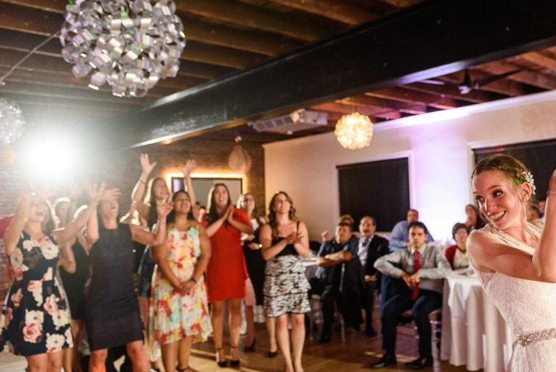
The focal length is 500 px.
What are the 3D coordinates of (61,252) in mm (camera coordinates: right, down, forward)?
(-1769, 548, 4265)

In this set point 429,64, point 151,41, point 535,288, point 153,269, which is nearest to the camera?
point 535,288

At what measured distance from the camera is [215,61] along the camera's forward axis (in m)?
5.01

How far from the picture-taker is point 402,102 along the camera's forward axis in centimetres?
849

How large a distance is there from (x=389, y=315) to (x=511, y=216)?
3.55m

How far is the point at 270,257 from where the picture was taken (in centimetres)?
467

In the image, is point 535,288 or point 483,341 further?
point 483,341

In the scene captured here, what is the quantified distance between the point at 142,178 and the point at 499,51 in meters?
3.02

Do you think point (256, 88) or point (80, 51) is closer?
point (80, 51)

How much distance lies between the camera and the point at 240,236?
206 inches

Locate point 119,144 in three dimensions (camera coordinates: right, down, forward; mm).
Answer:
(-2200, -574, 7133)

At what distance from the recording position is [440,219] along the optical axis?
8.71 meters

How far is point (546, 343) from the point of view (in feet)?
5.14

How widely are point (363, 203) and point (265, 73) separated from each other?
19.6ft

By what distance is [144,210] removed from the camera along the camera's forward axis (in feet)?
17.6

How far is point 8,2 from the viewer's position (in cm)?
376

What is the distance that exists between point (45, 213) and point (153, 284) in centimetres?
116

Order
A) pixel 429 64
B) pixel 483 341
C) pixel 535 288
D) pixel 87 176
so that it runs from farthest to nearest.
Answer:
1. pixel 87 176
2. pixel 483 341
3. pixel 429 64
4. pixel 535 288

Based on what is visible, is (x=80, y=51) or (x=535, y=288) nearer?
(x=535, y=288)

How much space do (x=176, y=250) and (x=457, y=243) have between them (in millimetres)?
2879

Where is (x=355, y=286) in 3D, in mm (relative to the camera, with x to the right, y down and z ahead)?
(920, 1188, 5845)

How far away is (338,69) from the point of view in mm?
3919

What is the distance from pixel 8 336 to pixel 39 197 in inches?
38.0
